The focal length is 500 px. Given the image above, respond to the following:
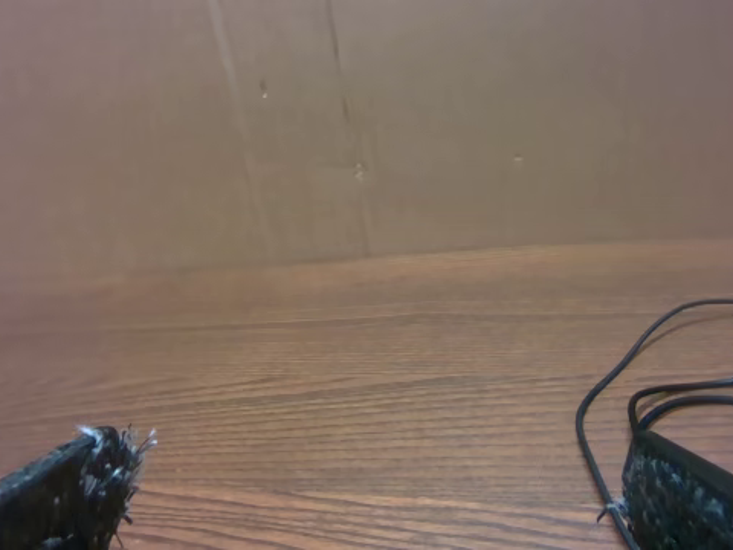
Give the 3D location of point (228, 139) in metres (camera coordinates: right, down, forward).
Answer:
(-0.176, -0.173, 0.640)

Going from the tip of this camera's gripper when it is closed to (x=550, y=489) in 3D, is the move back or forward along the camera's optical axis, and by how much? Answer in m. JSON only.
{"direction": "forward", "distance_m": 0.199}

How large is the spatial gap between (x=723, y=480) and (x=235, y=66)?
0.632 m

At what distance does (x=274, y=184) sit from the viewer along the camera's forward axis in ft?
2.142

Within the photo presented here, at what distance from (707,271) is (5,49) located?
877mm

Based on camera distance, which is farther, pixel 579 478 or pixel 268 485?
pixel 268 485

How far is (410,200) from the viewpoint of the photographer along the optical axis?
62.1 cm

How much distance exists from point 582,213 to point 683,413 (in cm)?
30.6

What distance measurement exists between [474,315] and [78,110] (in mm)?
583

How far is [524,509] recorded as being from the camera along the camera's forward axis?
0.935 ft

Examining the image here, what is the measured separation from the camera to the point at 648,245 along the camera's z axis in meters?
0.556

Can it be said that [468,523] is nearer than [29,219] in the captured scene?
Yes

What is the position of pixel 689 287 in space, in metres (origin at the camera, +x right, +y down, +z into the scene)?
(0.311, 0.013, 0.462)

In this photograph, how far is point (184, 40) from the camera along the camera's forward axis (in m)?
0.597

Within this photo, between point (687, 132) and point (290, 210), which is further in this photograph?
point (290, 210)

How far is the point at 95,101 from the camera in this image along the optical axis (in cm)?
65.7

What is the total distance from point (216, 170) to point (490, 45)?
1.234ft

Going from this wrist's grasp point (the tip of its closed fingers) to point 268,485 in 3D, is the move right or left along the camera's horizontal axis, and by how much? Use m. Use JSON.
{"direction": "left", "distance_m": 0.070}

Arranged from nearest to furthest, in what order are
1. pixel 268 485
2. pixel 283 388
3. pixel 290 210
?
pixel 268 485
pixel 283 388
pixel 290 210

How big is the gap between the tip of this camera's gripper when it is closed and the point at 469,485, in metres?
0.242

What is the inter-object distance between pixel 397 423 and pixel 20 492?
31.7 cm

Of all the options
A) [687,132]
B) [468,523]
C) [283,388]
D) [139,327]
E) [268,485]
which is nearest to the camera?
[468,523]

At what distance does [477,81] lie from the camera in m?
0.543

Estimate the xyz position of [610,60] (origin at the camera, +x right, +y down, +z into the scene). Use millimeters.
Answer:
(256, -225, 505)

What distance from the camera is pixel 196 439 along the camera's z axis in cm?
39.3

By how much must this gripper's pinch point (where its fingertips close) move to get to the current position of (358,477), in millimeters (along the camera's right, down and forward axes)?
(-9, 100, 235)

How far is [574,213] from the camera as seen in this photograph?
582 mm
